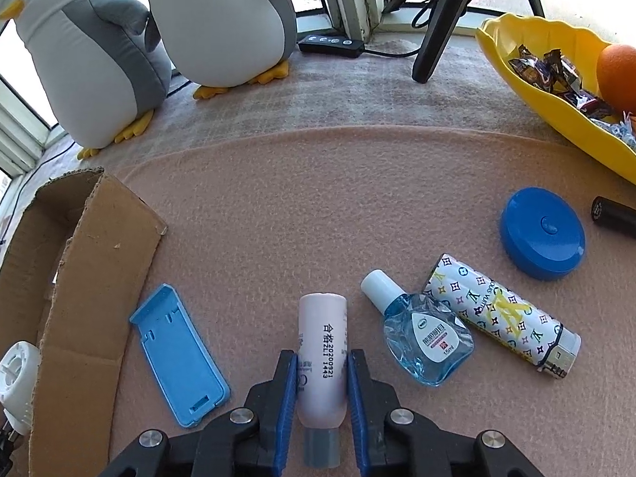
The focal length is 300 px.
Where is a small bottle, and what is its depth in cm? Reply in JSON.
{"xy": [422, 338], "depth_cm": 11.1}
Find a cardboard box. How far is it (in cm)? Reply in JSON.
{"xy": [77, 284], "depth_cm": 11.8}
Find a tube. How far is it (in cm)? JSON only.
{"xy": [322, 357], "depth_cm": 11.0}
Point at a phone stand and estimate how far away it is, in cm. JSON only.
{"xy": [179, 357], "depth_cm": 14.6}
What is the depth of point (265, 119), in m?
0.209
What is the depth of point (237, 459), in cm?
6.4
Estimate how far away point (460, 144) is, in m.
0.159
